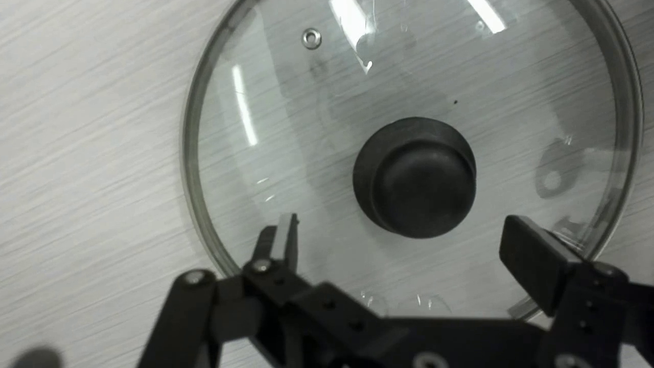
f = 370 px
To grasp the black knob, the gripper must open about 0.054 m.
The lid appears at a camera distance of 0.207 m.
